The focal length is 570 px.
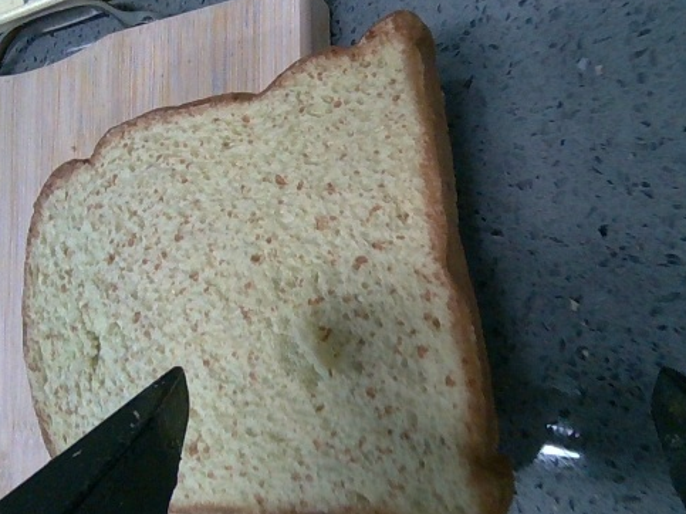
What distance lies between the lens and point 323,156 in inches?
5.32

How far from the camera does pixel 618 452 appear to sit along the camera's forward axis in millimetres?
128

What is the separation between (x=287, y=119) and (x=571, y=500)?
0.115 m

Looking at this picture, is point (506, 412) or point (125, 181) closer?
point (506, 412)

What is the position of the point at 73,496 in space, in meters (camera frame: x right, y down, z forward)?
(-0.033, 0.029, 0.069)

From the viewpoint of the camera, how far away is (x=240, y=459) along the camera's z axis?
14.3 cm

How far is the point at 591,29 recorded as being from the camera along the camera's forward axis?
0.134 meters

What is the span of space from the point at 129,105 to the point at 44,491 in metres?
0.146

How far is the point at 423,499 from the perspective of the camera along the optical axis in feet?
0.403

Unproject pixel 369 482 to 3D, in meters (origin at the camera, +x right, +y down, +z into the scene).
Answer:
(0.006, 0.051, 0.128)

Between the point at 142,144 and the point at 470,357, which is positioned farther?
the point at 142,144

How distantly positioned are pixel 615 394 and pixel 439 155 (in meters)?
0.069

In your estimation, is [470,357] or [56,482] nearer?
[56,482]

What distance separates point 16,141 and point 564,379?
0.683 ft

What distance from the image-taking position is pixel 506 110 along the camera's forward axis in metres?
0.143

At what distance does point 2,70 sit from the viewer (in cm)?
24.5

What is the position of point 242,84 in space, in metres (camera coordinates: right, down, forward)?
(-0.029, -0.051, 0.166)

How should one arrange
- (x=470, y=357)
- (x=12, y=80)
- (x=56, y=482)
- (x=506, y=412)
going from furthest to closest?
(x=12, y=80) → (x=506, y=412) → (x=470, y=357) → (x=56, y=482)

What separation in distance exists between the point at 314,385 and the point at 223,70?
0.320 ft

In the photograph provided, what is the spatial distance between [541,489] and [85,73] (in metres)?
0.193

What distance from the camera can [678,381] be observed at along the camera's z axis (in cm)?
9.4

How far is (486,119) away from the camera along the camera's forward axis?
0.146 m

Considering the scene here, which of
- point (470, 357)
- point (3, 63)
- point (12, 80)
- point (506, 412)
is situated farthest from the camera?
point (3, 63)
